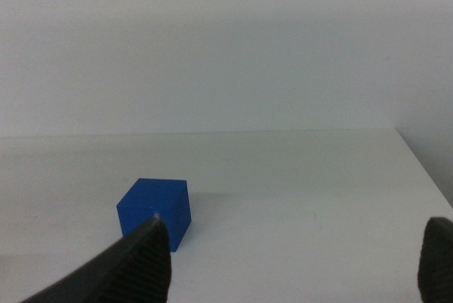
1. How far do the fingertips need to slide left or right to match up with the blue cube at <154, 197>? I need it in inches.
Best guess: 4.7 inches to the left.
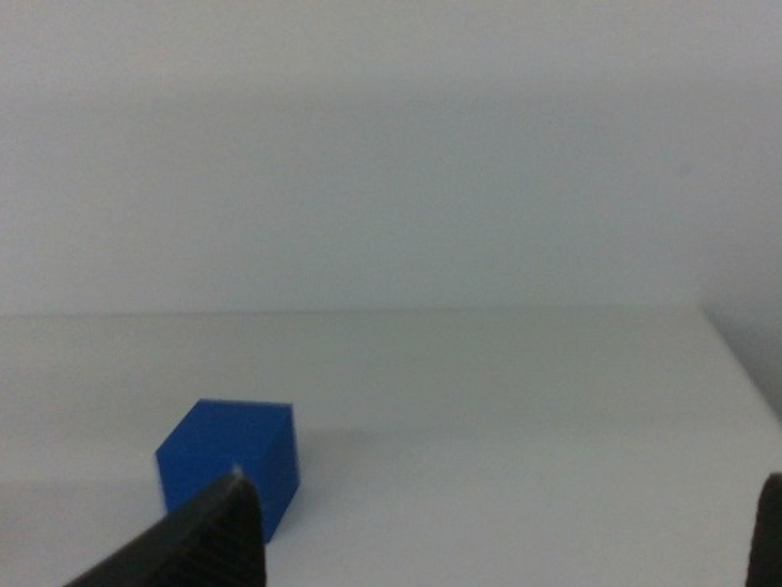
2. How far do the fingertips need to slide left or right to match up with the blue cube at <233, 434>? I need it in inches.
Best guess: 4.9 inches to the left.
